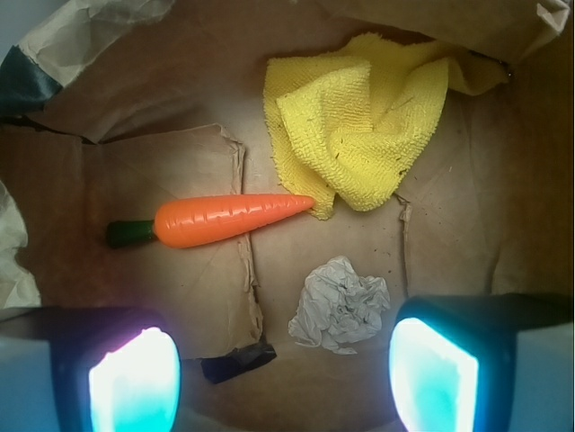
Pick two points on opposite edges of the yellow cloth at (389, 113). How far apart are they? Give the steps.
Physical size ≈ 7.7 cm
Opposite edges: (368, 34), (405, 172)
Size in pixels = sqrt((405 - 368)^2 + (172 - 34)^2) = 143 px
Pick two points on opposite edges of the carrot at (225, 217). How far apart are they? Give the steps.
Physical size ≈ 12.6 cm
Opposite edges: (107, 234), (311, 205)
Size in pixels = sqrt((311 - 107)^2 + (234 - 205)^2) = 206 px
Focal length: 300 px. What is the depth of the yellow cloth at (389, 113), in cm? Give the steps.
Depth = focal length * physical size / size in pixels = 300 * 7.7 / 143 = 16.2 cm
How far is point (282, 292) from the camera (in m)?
0.185
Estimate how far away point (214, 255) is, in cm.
18.6
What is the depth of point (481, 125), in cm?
17.2
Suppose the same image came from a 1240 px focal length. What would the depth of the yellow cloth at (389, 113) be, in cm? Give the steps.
Depth = focal length * physical size / size in pixels = 1240 * 7.7 / 143 = 66.8 cm
